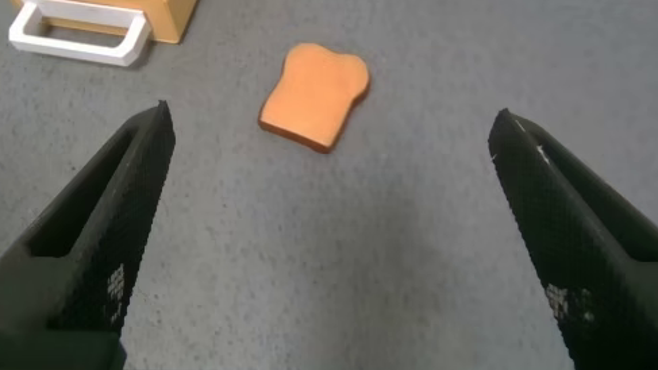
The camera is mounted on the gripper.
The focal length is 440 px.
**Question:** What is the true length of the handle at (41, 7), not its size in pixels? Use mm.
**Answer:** I make the handle at (41, 7) about 150 millimeters.

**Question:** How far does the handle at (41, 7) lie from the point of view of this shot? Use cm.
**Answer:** Somewhere near 49.6 centimeters.

